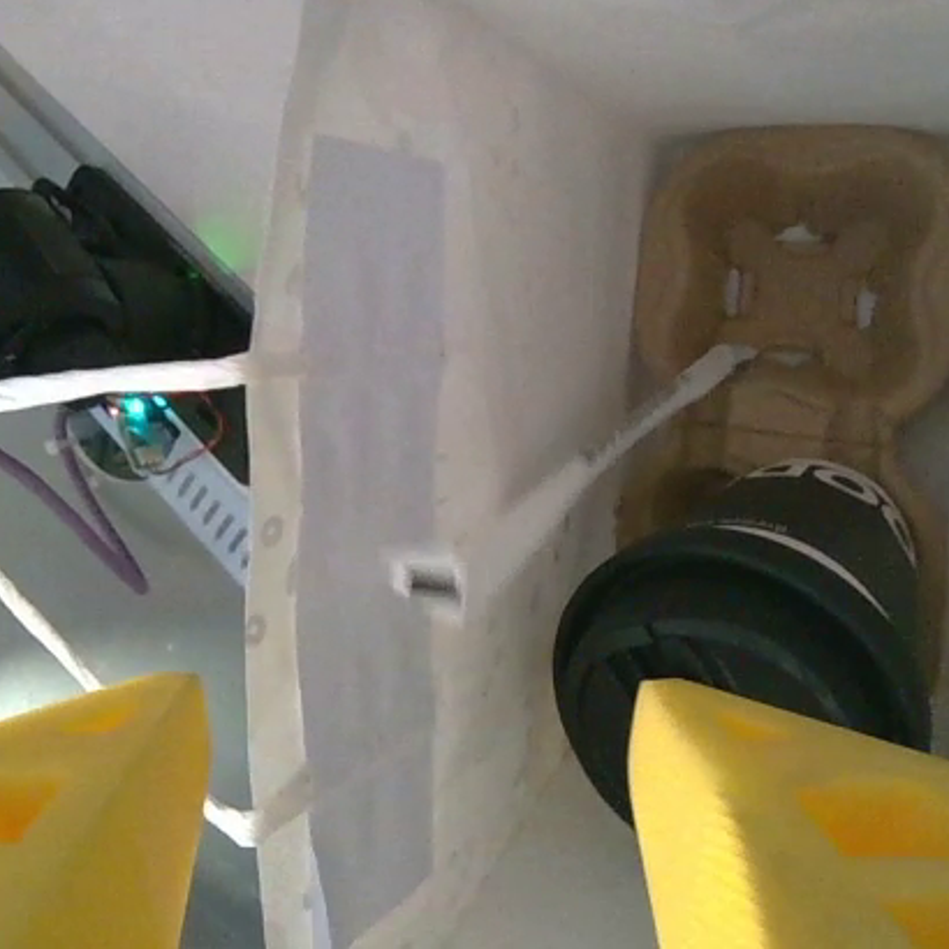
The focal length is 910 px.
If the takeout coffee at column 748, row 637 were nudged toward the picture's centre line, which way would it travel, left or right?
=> left
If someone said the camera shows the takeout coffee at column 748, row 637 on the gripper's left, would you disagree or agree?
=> disagree
